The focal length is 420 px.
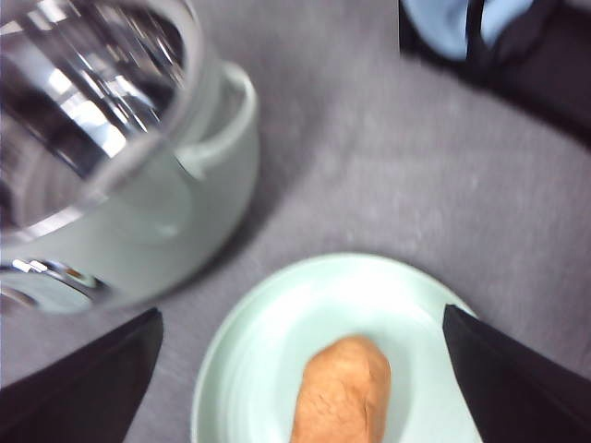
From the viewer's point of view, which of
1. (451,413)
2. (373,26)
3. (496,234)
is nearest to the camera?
(451,413)

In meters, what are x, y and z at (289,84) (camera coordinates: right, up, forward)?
(-0.015, 0.141, 0.432)

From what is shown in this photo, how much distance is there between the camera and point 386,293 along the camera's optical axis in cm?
30.1

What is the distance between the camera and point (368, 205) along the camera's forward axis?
348 millimetres

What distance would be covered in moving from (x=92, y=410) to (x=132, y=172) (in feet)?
0.56

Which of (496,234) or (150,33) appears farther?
(150,33)

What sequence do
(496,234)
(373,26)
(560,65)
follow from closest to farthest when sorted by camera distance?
(496,234) < (560,65) < (373,26)

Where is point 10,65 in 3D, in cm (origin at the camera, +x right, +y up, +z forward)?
(-24.5, 13.0, 34.9)

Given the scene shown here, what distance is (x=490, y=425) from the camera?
0.329ft

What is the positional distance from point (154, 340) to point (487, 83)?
0.35 m

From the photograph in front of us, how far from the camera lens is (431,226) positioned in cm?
32.7

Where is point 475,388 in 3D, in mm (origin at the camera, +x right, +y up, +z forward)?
(43, -43, 107)

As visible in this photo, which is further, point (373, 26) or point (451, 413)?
point (373, 26)

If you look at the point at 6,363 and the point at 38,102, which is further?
the point at 38,102

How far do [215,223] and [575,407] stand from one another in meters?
0.26

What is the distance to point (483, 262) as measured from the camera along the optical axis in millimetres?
306

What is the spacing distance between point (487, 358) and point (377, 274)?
0.20m

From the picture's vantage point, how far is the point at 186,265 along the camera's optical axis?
310 mm

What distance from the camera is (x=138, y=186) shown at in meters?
0.24

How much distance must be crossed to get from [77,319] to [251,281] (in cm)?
15.5

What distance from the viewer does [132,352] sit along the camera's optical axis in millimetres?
104

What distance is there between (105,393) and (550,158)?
35.0cm

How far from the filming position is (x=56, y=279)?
0.26 m
